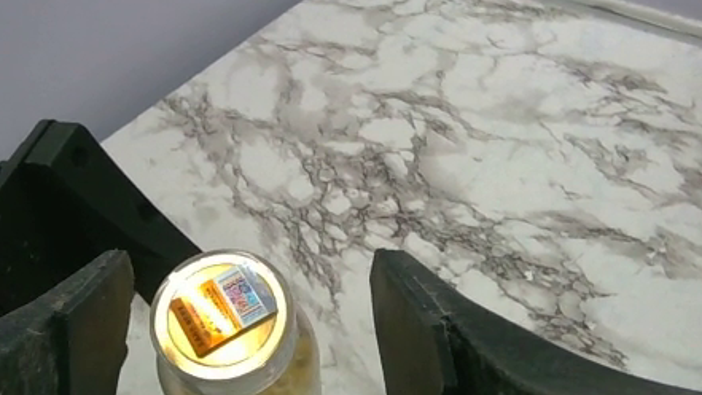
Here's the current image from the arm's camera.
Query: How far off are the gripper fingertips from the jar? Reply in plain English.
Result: Close to 2.7 centimeters.
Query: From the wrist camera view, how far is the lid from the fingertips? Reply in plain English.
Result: Around 2.6 centimeters to the lid.
